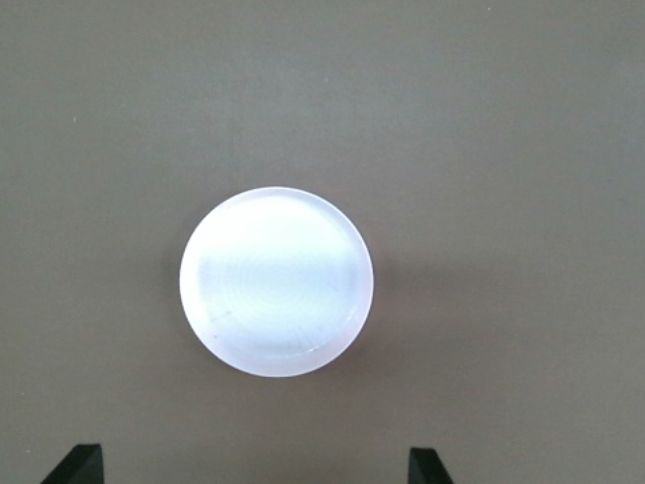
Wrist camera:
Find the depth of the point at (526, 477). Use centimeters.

roughly 54.3 centimeters

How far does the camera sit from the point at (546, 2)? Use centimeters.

roughly 49.4 centimeters

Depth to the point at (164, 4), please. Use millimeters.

roughly 481 millimeters

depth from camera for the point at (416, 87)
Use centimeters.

roughly 49.8 centimeters

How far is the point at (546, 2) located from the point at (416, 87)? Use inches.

roughly 5.5 inches

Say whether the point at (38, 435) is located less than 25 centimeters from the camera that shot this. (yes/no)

no

